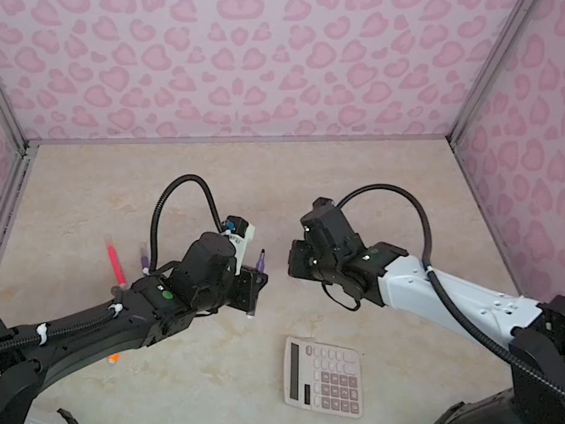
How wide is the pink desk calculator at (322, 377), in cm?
14.7
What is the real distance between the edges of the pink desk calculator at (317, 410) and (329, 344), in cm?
11.6
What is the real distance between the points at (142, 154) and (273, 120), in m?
0.365
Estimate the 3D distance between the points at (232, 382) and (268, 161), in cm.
56.2
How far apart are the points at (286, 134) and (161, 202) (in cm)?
69.7
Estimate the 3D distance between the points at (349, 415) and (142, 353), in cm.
38.9
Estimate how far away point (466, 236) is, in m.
1.042
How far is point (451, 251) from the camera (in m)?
1.014
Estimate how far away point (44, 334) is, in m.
0.466
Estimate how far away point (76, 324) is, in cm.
51.2
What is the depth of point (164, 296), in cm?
62.0
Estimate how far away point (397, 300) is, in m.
0.600
